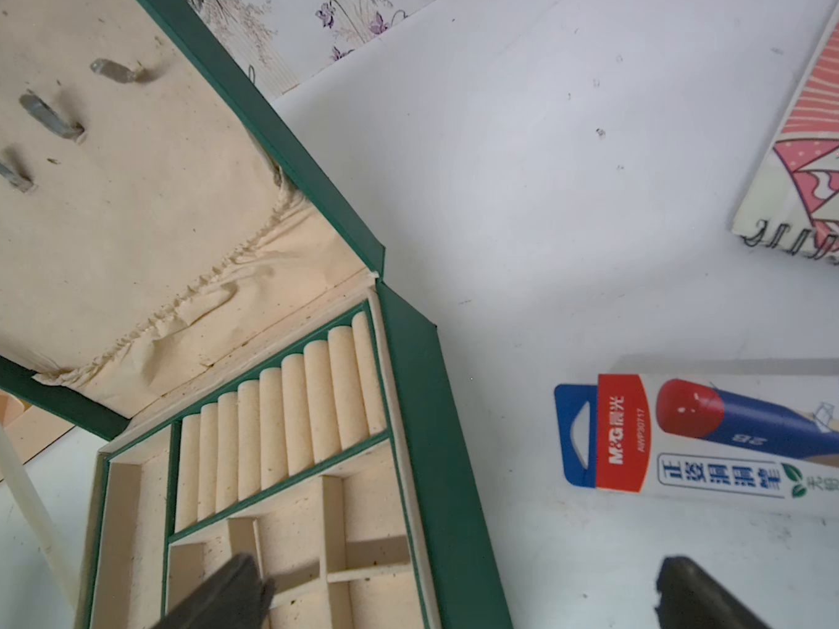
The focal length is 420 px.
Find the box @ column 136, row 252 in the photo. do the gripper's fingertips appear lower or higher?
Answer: lower
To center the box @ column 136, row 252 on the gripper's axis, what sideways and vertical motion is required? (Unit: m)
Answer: 0.166 meters to the left; 0.030 meters up
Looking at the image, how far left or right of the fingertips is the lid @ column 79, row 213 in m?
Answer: 0.182 meters to the left
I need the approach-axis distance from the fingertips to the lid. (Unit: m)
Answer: roughly 0.141 meters
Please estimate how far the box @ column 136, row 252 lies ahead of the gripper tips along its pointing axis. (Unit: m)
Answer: roughly 0.149 meters
